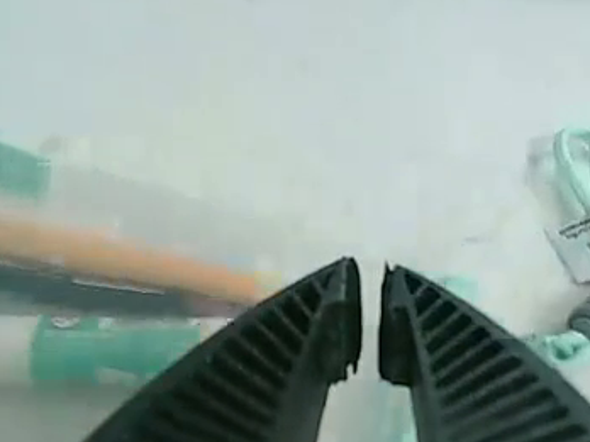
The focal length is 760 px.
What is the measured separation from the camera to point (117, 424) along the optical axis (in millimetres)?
99

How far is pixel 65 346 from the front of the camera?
243 millimetres

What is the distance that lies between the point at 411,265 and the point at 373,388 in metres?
0.055

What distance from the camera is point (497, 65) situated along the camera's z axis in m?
0.374

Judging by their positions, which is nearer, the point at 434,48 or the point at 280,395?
the point at 280,395

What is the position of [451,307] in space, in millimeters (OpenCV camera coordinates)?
(25, 14, 123)

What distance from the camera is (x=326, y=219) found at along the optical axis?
0.998ft

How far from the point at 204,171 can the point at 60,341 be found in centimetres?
9.9

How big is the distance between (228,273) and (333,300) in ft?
0.504

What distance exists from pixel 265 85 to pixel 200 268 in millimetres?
115

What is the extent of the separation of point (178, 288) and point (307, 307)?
14.9 centimetres

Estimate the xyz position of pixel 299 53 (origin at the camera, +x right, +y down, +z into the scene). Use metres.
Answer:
(0.002, -0.082, 0.374)

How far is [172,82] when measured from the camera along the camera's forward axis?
0.355 m

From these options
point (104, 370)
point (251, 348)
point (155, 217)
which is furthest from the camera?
point (155, 217)

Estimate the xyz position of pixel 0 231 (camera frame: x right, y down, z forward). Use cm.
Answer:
(-9.7, 0.3, 27.5)

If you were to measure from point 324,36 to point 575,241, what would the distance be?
0.541 feet

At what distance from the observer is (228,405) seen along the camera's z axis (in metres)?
0.103

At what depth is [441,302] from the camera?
12.3 centimetres

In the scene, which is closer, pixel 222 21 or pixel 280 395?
pixel 280 395

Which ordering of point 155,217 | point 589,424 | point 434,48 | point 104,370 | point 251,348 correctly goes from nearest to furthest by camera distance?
point 589,424 → point 251,348 → point 104,370 → point 155,217 → point 434,48

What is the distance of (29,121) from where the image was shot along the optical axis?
0.336 meters

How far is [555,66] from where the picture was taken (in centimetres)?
37.6

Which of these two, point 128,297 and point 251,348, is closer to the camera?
point 251,348
